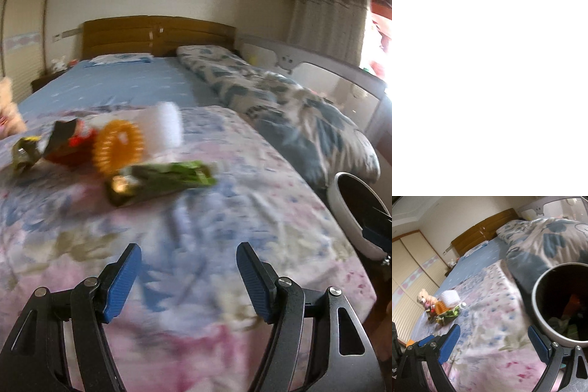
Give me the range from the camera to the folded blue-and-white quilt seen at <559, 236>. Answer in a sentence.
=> The folded blue-and-white quilt seen at <559, 236> has a depth from the camera of 23.7 cm.
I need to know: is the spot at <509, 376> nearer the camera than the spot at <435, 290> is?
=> Yes.
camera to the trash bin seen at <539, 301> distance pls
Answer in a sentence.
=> By my estimate, the trash bin seen at <539, 301> is 19.2 cm from the camera.
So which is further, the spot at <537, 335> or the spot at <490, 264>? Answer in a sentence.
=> Out of the spot at <537, 335> and the spot at <490, 264>, the one further from the camera is the spot at <490, 264>.
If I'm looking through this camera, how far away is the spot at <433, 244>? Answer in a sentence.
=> The camera's distance to the spot at <433, 244> comes out to 207.7 cm.
